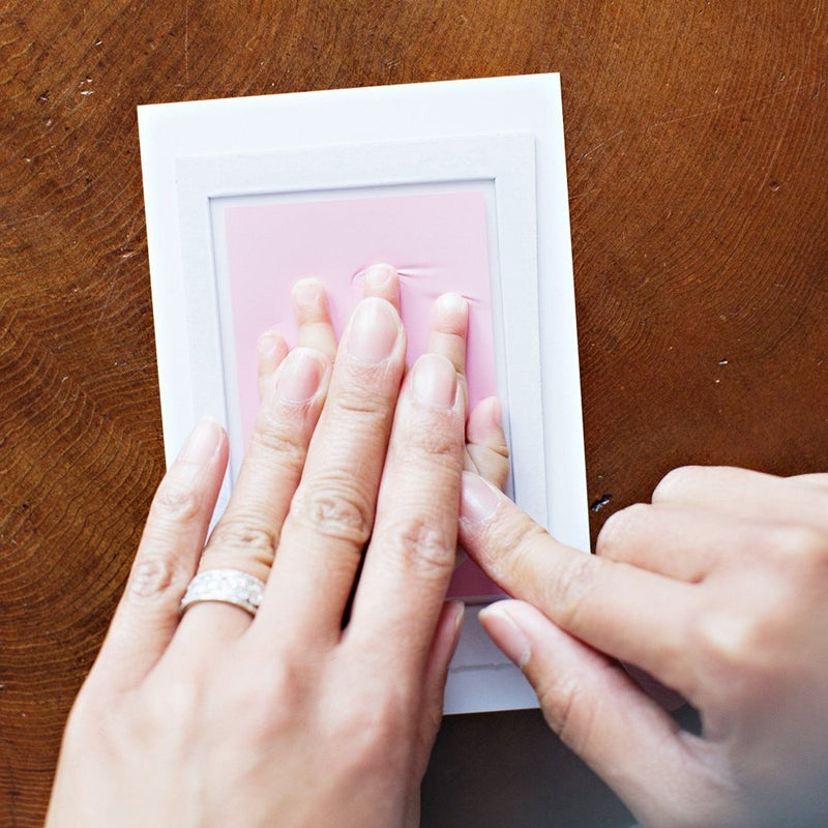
Determine the length of the ring with clear stone near (225, 589).
Answer:
approx. 20mm
Tell me the width of the pink rectangle in the real world.
Answer:
approx. 85mm
How far into the scene is the pink rectangle, counting from the camera?
Answer:
approx. 342mm
Distance, the white picture frame near (403, 164) to the ring with clear stone near (225, 589)?
Answer:
approx. 133mm
